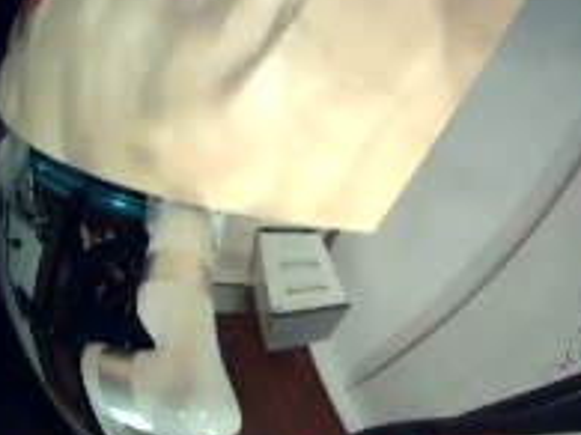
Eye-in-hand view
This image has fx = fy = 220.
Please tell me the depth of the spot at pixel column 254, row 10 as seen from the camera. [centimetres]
Its depth is about 18.1 centimetres.
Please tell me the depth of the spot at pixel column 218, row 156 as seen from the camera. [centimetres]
Its depth is about 29.2 centimetres.
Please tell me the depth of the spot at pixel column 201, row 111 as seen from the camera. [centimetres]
Its depth is about 25.1 centimetres.
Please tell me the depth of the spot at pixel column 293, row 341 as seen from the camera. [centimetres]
Its depth is about 126.6 centimetres.
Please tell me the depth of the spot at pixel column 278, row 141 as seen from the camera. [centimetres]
Its depth is about 28.9 centimetres.
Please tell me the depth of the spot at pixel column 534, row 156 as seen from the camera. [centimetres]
Its depth is about 38.0 centimetres.
